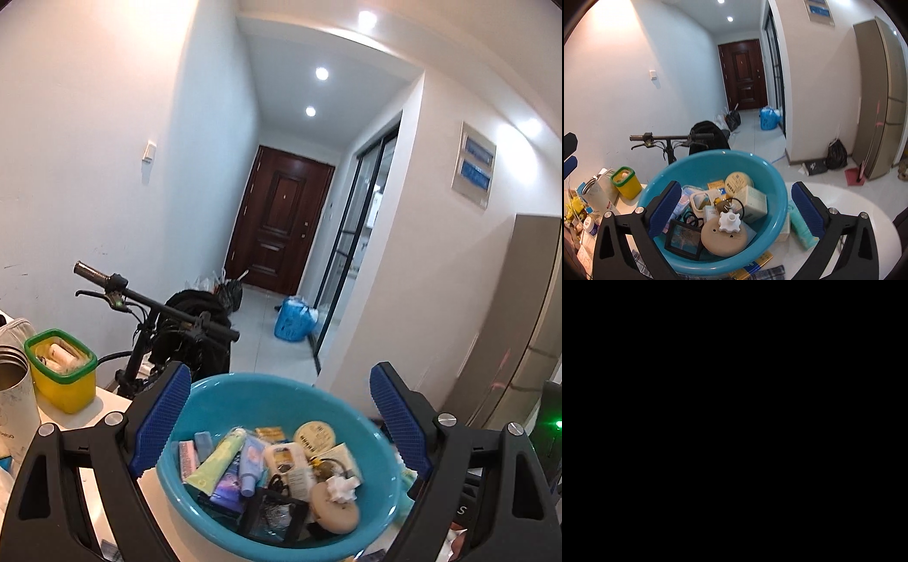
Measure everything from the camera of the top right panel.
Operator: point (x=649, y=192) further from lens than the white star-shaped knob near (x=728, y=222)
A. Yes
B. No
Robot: A
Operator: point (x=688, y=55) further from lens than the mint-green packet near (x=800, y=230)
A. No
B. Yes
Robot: B
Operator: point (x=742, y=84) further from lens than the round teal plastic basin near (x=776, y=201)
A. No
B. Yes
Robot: B
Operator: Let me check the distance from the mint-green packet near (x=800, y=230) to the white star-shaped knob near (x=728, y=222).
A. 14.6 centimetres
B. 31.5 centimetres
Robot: A
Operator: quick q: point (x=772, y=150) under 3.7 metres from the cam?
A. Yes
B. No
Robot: A
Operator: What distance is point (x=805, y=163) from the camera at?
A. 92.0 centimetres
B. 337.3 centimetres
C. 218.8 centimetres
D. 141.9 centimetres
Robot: D
